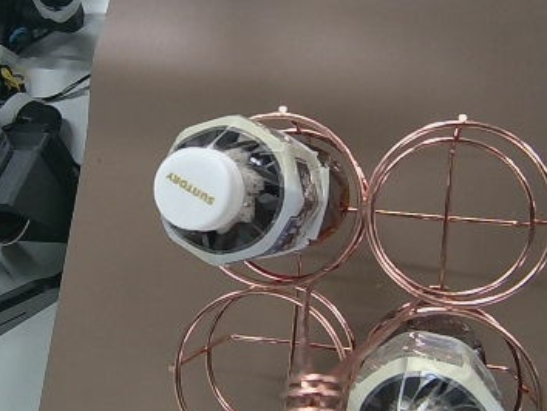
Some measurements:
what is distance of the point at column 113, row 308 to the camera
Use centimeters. 53.3 cm.
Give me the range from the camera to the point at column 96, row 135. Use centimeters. 53.8 cm.
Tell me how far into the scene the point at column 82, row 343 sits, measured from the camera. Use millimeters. 535 mm.
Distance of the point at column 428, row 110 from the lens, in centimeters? 50.9 cm.
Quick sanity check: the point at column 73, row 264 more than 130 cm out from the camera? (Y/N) N.
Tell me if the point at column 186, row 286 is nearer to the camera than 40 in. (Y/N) Y.
